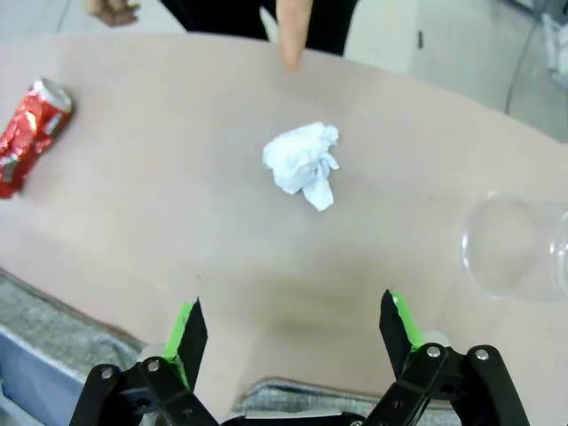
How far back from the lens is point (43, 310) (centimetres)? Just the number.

24.5

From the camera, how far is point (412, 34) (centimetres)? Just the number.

108.9

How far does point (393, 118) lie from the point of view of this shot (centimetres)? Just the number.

24.4

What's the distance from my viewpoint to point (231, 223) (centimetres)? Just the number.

25.4

